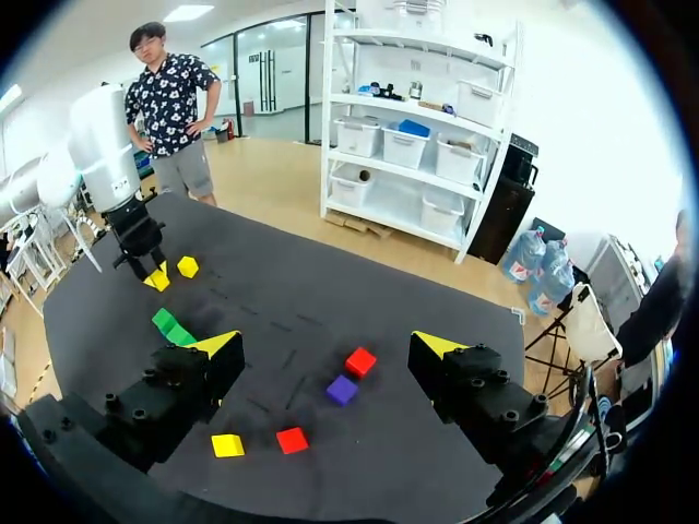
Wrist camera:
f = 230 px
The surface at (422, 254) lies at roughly 1552 mm from the camera.
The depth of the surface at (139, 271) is 330 mm.
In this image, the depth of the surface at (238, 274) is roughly 432 mm.
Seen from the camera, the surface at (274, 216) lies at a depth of 1794 mm.
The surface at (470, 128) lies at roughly 950 mm from the camera.
